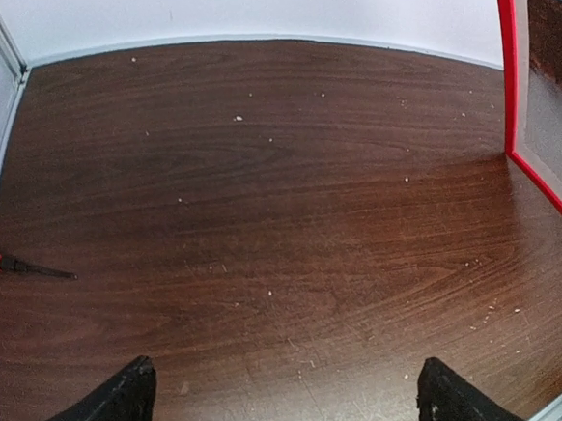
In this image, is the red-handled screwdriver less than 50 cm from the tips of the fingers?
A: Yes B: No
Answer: A
